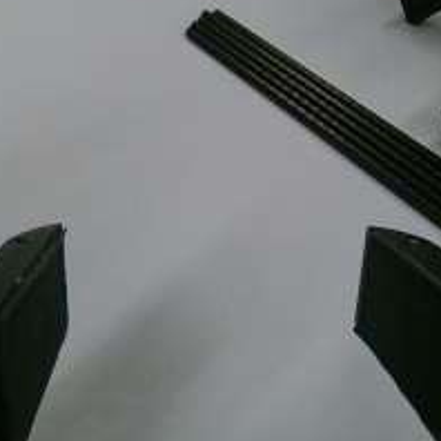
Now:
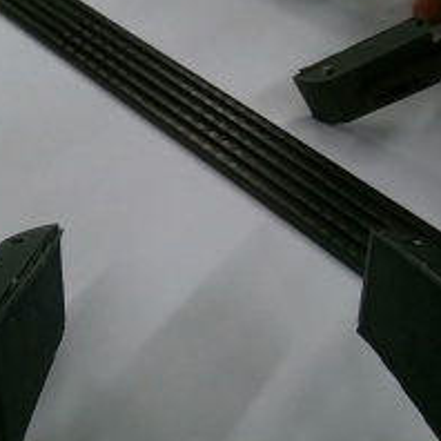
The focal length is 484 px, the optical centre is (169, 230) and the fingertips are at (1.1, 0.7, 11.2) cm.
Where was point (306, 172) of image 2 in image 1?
out of view
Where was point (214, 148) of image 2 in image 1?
[374, 161]
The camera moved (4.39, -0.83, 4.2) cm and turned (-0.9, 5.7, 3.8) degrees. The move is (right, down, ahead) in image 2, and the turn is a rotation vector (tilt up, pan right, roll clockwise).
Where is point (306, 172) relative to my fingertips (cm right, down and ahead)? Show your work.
Same point in image 1: out of view, so can't triangulate
Depth ≈ 14.8 cm
Right of the camera = (x - centre x) · depth / focal length = (306 - 169) · 14.8 / 484 = 4.2 cm
Down from the camera = (y - centre y) · depth / focal length = (172 - 230) · 14.8 / 484 = -1.8 cm
From the fingertips = (right, down, depth) - fingertips = (4.2, -1.8, 14.8) - (1.1, 0.7, 11.2) = (3.1, -2.5, 3.6) cm
Between the fingers? no
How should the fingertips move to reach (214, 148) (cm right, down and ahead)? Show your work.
Same point in image 1: (374, 161)
Lens distortion: small
Corrected for the turn = (374, 161) rotated by (0.9, -5.7, -3.8) degrees = (315, 144)
Parallax in x = 315 - 214 = 101 px
Pixels from centre = 315 - 169 = 146 px
Depth = (focal length · move right - pixels from centre · move ahead) / parallax = (484 · 4.39 - 146 · 4.2) / 101 = (2124.76 - 613.2) / 101 = 1511.56 / 101 = 15.0 cm
Right of the camera = (x - centre x) · depth / focal length = (214 - 169) · 15.0 / 484 = 1.4 cm
Down from the camera = (y - centre y) · depth / focal length = (148 - 230) · 15.0 / 484 = -2.5 cm
From the fingertips = (right, down, depth) - fingertips = (1.4, -2.5, 15.0) - (1.1, 0.7, 11.2) = (0.3, -3.2, 3.8) cm
Between the fingers? no
